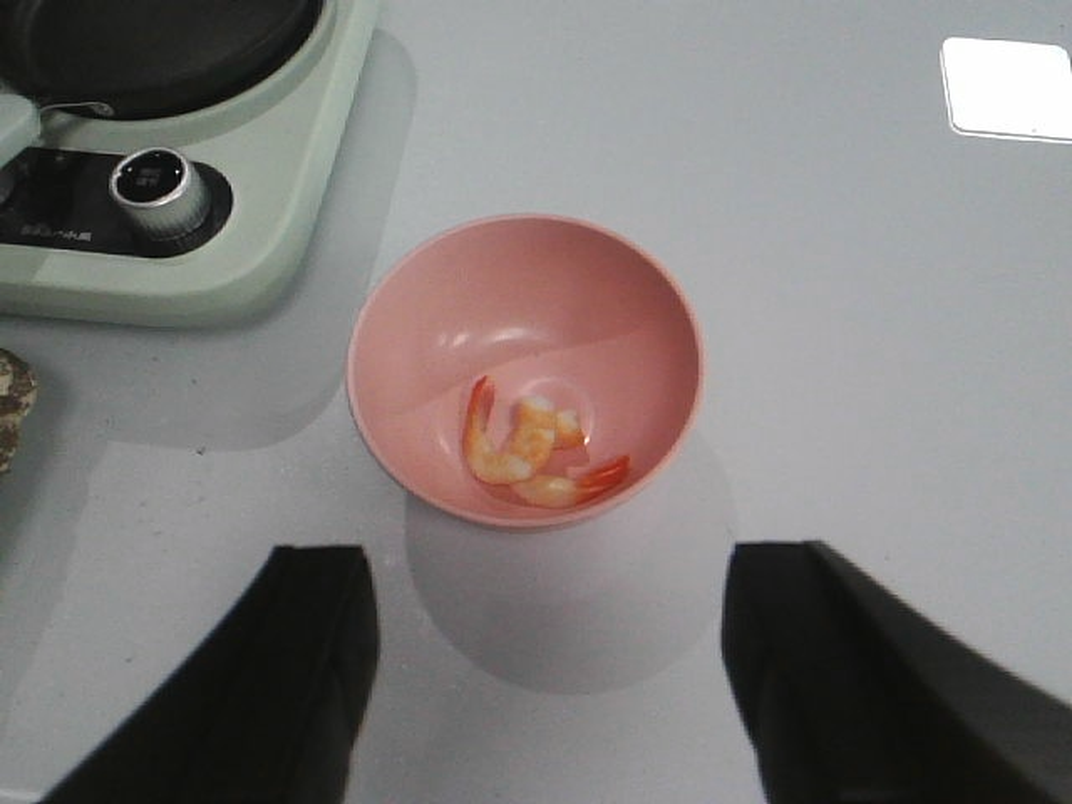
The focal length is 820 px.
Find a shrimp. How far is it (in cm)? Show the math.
Pixel: (548, 489)
Edges: (523, 497), (625, 474)
Span in the image = sqrt((625 - 523)**2 + (497 - 474)**2) = 105 px
Real span ~ 4.1 cm
Depth = focal length * real span / span in the image = 820 * 4.1 / 105 = 32.0 cm
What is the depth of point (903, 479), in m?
0.344
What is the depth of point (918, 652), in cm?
8.5
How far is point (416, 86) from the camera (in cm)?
45.8
